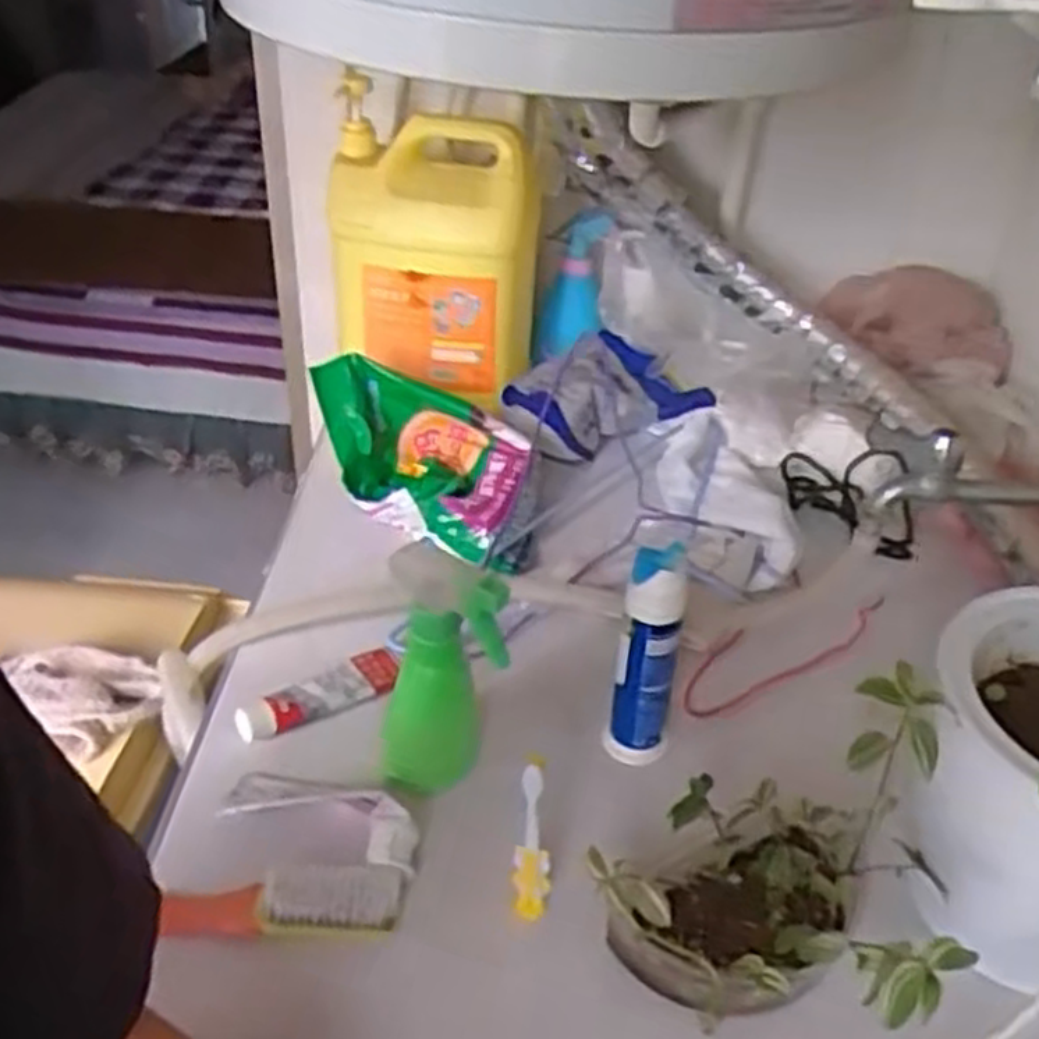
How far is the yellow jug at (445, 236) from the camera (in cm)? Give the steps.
Edges: (348, 67), (493, 407)
Actual span ~ 34.9 cm
Span in pixels = sqrt((493 - 348)**2 + (407 - 67)**2) = 370 px
Focal length ~ 1070 px
Distance from the camera = focal length * actual span / span in pixels = 1070 * 34.9 / 370 = 100.9 cm
